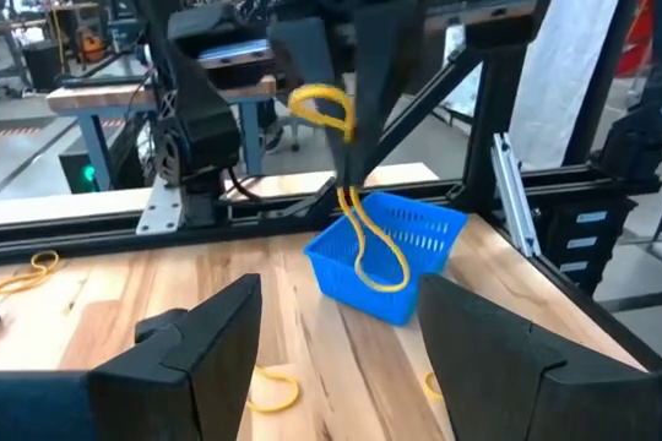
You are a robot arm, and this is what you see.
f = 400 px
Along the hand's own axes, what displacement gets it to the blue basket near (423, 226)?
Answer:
12.0 centimeters right / 10.1 centimeters down / 32.9 centimeters forward.
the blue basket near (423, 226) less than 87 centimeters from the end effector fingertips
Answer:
Yes.
